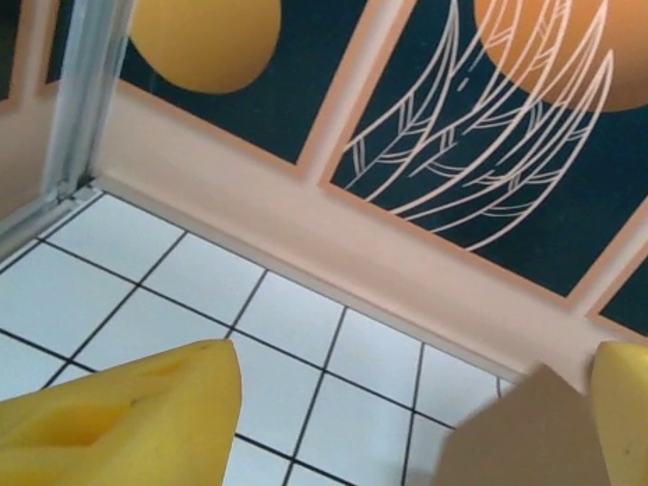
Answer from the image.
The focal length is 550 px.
<question>Where do I need to move, side to side and up and down, to be pointing at the cardboard located at 489,467? Round it. Spell it out.</question>
<answer>Right by six centimetres, down by thirty centimetres.</answer>
<question>Forward gap along the tool axis between gripper tips and the cardboard located at 489,467? Round it. Spell it out.</question>
<answer>Nineteen centimetres.</answer>
